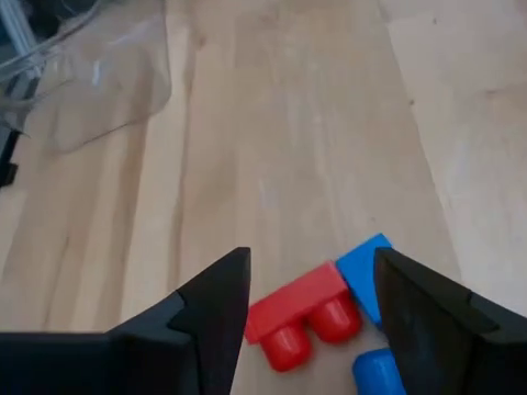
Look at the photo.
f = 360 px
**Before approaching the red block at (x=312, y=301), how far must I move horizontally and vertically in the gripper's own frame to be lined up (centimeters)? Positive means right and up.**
(0.7, -6.4)

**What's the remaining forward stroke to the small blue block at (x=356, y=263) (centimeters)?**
7.2

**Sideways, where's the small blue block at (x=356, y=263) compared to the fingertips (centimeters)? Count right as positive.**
3.1

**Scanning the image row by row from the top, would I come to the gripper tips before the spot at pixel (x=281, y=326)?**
yes

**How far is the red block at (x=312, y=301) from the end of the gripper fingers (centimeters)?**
9.2

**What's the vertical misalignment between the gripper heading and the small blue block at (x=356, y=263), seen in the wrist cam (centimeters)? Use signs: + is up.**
-4.5

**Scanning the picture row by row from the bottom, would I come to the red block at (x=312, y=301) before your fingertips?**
yes

